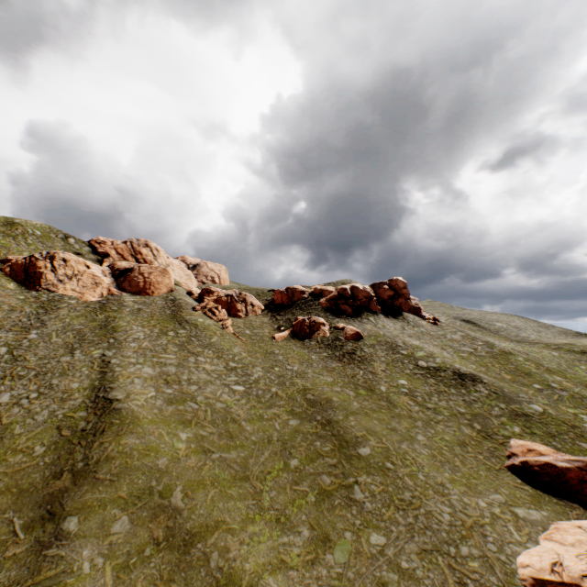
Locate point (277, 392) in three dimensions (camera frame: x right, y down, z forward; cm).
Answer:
(-186, 1140, 3394)

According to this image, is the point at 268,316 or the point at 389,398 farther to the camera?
the point at 268,316

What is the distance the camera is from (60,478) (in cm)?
1970

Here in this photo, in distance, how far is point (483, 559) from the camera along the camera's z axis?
1778 cm

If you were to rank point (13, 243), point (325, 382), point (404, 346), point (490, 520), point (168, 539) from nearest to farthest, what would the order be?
point (168, 539), point (490, 520), point (325, 382), point (404, 346), point (13, 243)

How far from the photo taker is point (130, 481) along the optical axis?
782 inches

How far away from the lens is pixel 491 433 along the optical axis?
98.8 feet

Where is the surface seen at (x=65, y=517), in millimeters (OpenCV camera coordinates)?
(-13517, 13299, 17406)

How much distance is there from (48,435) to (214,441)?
500 inches

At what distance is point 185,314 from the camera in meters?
46.5

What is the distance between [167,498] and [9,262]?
50.7m

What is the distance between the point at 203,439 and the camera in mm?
25031

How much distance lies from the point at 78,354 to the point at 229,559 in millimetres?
27045

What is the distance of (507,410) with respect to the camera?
3331 centimetres

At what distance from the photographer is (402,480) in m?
22.8

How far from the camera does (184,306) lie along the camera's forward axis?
4891 cm

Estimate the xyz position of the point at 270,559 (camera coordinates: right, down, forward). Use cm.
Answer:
(-136, 1549, 1712)

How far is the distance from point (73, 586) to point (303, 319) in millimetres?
39874

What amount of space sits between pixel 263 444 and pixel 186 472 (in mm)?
6868

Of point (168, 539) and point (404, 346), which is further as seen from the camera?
point (404, 346)

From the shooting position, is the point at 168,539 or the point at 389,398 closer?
the point at 168,539

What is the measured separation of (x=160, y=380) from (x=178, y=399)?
364 cm

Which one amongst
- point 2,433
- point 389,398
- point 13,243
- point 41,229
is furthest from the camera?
point 41,229
